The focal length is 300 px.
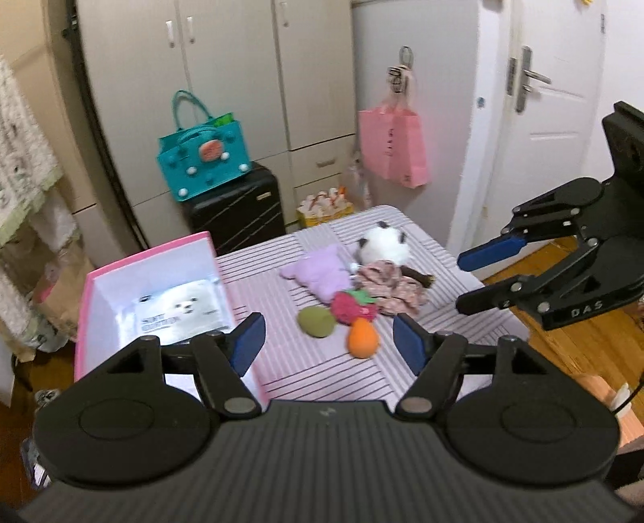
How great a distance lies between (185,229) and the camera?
118.6cm

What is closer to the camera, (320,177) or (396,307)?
(396,307)

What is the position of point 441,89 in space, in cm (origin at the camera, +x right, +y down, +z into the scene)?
(37.0, -50.6, 80.7)

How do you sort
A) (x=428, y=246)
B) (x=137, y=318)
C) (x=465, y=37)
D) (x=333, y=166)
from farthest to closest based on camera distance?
(x=333, y=166), (x=465, y=37), (x=428, y=246), (x=137, y=318)

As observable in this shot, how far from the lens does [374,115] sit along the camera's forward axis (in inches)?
41.81

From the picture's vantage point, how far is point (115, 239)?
1.12 meters

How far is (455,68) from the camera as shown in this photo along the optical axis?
718 millimetres

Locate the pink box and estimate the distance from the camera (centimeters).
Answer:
(148,269), 39.1 centimeters

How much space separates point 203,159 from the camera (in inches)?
34.60

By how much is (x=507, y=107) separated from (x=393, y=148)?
0.45 metres

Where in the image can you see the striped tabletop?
(282, 362)

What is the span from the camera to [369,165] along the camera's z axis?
47.49 inches

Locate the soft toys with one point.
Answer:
[354, 290]

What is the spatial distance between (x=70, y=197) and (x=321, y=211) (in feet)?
3.84

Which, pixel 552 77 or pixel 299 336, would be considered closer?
pixel 299 336

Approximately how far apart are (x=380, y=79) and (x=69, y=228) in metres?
1.43

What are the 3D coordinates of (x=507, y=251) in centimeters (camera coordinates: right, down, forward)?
(14.5, 0.2, 20.7)

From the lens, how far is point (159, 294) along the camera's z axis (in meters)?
0.41

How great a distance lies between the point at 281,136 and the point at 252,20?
1.674ft

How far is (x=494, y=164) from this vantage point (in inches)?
34.58
